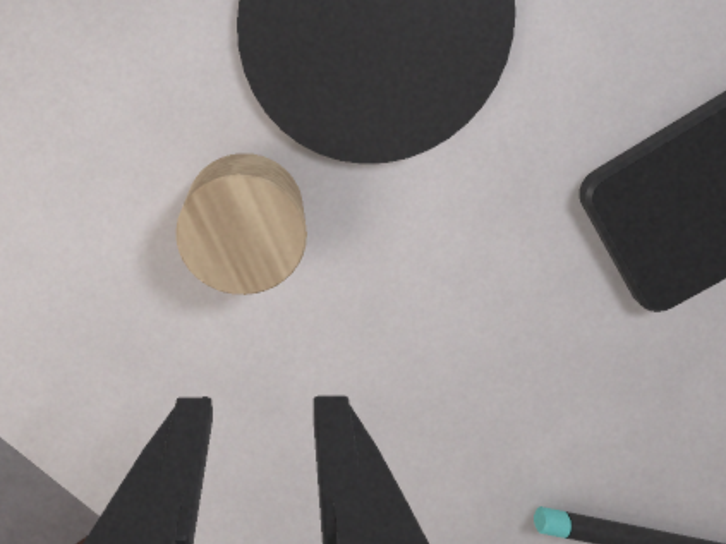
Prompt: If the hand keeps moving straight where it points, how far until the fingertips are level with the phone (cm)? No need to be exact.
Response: 9

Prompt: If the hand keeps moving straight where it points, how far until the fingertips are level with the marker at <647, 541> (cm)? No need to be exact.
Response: 9

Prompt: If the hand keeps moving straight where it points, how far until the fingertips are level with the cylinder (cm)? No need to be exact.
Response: 7

